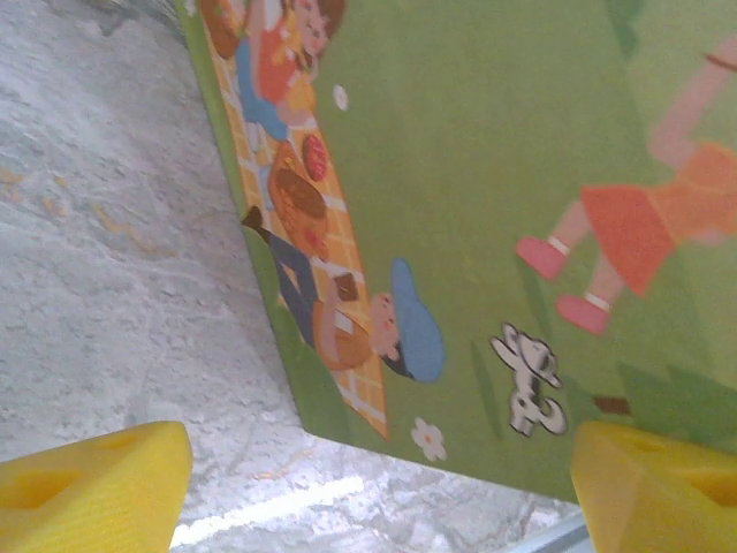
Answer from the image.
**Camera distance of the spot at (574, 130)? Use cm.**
Around 8 cm

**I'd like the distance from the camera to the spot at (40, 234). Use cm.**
Around 15 cm

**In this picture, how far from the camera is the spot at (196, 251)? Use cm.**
Around 18 cm

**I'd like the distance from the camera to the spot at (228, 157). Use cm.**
Around 19 cm

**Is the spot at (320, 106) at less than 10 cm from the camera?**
No

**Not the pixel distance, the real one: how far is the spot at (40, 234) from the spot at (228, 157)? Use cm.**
Around 7 cm

